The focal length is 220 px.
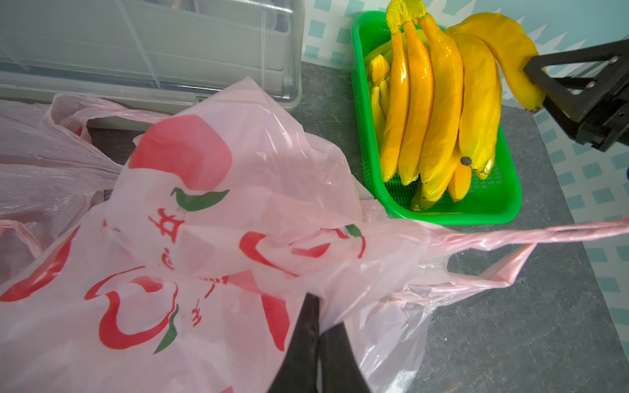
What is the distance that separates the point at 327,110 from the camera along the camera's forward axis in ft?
1.392

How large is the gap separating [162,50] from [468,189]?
0.458 m

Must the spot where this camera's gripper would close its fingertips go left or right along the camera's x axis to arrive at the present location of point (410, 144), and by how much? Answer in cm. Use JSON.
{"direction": "right", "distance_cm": 13.2}

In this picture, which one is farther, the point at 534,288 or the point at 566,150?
the point at 566,150

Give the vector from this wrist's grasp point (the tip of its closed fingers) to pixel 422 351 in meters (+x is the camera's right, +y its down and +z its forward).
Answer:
(0.143, 0.156, 0.205)

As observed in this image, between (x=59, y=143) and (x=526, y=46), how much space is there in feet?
1.749

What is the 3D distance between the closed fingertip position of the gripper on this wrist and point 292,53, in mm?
223

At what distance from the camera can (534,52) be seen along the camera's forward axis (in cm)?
25.3

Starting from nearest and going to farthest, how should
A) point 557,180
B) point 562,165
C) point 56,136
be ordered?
point 56,136, point 557,180, point 562,165

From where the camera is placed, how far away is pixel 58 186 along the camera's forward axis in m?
0.240

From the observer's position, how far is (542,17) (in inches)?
17.02

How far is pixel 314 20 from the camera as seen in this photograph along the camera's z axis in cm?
41.9

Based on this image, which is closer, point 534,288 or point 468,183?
point 468,183

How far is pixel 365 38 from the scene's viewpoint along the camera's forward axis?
414mm

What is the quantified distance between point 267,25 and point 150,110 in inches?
6.68

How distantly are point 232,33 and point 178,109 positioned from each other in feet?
0.365

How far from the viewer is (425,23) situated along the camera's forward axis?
27.5 cm

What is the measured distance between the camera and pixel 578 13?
1.406 feet

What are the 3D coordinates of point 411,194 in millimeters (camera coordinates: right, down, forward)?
(177, 7, 412)

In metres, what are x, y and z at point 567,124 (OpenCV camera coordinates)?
(0.296, -0.073, 0.260)

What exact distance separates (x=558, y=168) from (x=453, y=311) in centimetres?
54.8

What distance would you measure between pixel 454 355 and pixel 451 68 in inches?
15.56

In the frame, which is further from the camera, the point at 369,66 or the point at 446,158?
the point at 369,66

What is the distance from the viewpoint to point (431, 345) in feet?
1.103

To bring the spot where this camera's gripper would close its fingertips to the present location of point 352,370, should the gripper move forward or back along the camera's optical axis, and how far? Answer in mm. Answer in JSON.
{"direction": "back", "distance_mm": 37}

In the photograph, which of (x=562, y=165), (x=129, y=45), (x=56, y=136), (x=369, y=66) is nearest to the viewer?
(x=129, y=45)

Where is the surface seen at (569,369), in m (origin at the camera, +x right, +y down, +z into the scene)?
(0.444, 0.295, 0.386)
